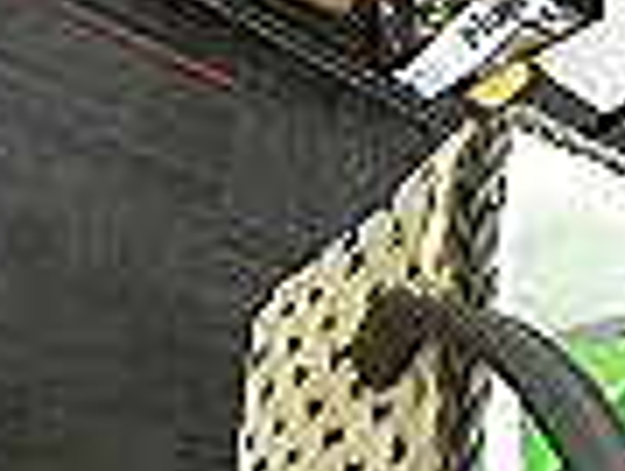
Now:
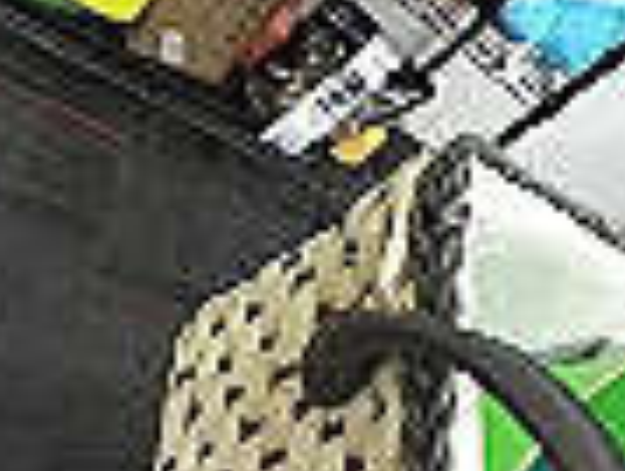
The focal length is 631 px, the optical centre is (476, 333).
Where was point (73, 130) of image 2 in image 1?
[186, 77]
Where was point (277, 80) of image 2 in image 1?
[416, 7]
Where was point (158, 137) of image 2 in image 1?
[274, 82]
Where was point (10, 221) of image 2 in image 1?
[127, 186]
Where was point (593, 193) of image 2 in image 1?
out of view
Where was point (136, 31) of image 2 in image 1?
out of view
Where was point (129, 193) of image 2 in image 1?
[248, 149]
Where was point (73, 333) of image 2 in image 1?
[199, 313]
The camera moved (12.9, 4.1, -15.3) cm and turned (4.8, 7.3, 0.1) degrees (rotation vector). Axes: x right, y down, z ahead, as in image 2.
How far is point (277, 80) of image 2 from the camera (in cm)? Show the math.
Same point in image 1: (416, 7)
Lens distortion: small
Corrected for the turn = (416, 7) rotated by (-4.8, -7.3, -0.1) degrees = (337, 66)
Parallax in x = 337 − 277 = 60 px
Pixels from centre = 337 − 476 = -139 px
Depth = (focal length × move right − pixels from centre × move ahead) / parallax = (631 × 12.9 − (-139) × (-15.3)) / 60 = (8139.9 − 2126.7) / 60 = 6013.2 / 60 = 100.2 cm
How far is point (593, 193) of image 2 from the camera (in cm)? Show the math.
Same point in image 1: out of view, so can't triangulate
Estimated depth ≈ 186.5 cm
